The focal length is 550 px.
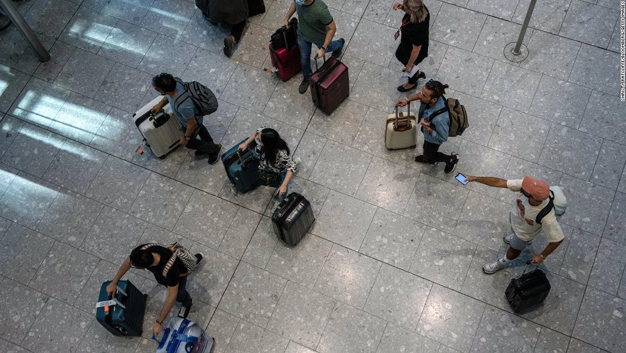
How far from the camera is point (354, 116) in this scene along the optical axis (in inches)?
304

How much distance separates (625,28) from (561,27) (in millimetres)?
914

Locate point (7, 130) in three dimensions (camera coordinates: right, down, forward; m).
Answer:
(-4.47, -0.67, 8.02)

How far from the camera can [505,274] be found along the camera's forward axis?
666 centimetres

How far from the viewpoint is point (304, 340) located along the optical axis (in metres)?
6.46

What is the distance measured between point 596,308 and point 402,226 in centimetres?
242

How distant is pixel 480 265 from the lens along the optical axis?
6.73 meters

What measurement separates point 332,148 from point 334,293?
199 centimetres

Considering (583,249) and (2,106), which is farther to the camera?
(2,106)

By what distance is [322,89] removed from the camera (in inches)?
284

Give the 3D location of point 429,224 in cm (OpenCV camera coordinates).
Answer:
(149, 61, 697)

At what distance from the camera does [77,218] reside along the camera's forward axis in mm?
7340

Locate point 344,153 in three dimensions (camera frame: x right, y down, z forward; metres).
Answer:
(0.42, -0.31, 7.47)

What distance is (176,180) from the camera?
7492 mm

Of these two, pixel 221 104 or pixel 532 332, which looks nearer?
pixel 532 332

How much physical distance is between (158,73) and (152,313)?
11.9ft

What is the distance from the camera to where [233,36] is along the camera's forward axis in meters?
8.34

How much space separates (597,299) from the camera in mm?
6461

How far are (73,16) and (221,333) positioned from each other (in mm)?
5723

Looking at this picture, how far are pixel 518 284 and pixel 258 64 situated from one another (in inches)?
186

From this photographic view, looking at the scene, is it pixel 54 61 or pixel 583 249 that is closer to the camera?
pixel 583 249
